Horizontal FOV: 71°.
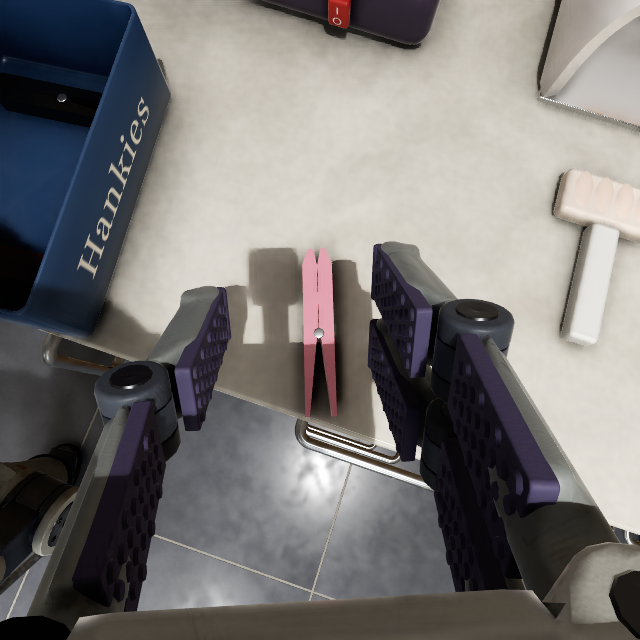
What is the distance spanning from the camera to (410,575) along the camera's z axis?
99.2 centimetres

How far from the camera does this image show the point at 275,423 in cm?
105.2

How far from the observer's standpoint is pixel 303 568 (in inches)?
38.95

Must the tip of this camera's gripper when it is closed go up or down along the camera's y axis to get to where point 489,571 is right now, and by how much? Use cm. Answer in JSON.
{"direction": "down", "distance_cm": 3.5}

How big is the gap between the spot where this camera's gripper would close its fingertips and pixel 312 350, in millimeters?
102

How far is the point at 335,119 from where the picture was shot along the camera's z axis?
0.27m

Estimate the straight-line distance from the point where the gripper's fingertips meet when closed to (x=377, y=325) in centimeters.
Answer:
2.8

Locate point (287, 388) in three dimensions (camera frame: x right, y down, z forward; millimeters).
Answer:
(-18, 37, 239)

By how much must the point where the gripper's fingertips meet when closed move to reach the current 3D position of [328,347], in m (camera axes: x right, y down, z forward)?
(0.010, 0.010, 0.102)

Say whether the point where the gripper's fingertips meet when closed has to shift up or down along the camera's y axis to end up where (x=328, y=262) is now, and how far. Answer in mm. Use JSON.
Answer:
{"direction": "up", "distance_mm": 36}

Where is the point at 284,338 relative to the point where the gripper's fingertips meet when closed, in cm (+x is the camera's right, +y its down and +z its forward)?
(-1.4, 0.6, 11.5)

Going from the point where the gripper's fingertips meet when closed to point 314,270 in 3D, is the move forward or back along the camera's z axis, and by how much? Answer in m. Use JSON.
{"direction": "forward", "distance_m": 0.111}

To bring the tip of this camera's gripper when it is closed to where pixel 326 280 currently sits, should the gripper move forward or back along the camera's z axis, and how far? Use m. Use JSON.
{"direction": "forward", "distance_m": 0.110}

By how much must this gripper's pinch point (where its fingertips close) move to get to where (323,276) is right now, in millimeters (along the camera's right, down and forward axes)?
(7, -28, 110)

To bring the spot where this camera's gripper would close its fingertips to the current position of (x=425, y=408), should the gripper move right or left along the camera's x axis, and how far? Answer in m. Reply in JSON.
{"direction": "right", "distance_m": 0.033}

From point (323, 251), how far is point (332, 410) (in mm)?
85

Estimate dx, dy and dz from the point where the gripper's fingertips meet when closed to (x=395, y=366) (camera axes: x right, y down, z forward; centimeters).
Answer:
(2.6, 0.8, -0.8)

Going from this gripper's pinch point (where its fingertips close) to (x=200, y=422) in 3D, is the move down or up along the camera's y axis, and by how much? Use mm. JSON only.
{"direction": "down", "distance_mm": 20}
